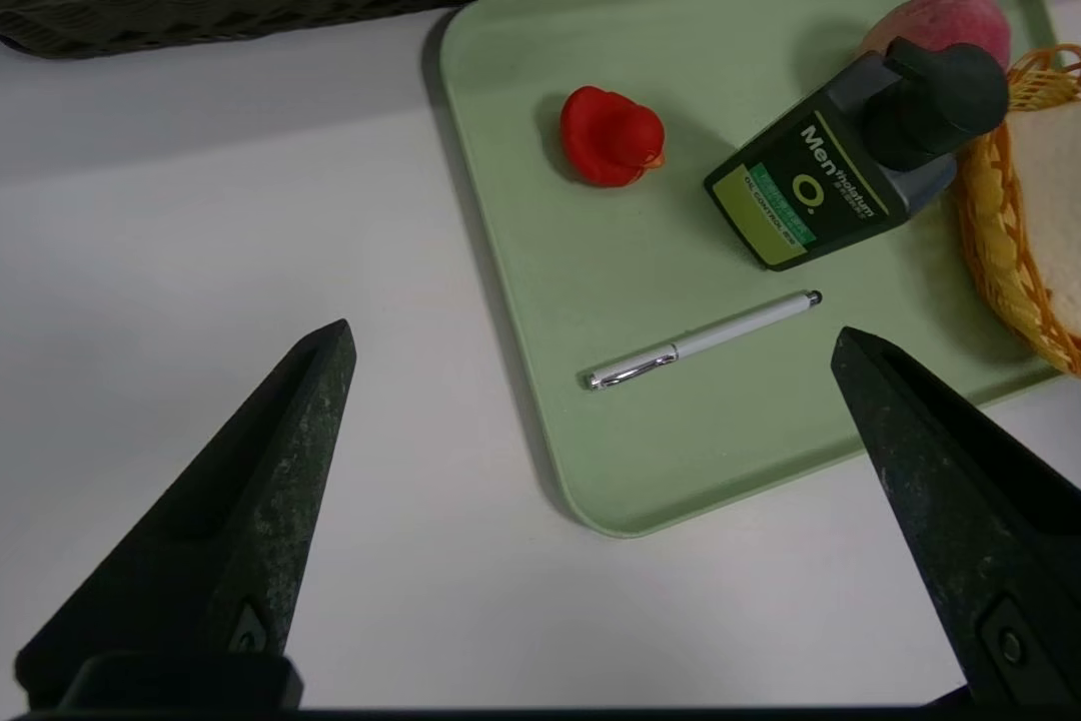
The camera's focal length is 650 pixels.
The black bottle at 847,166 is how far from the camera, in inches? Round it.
10 in
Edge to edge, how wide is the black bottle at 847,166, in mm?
60 mm
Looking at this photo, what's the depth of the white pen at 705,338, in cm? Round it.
33 cm
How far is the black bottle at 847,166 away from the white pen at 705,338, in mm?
105 mm
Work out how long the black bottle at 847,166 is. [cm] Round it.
13 cm
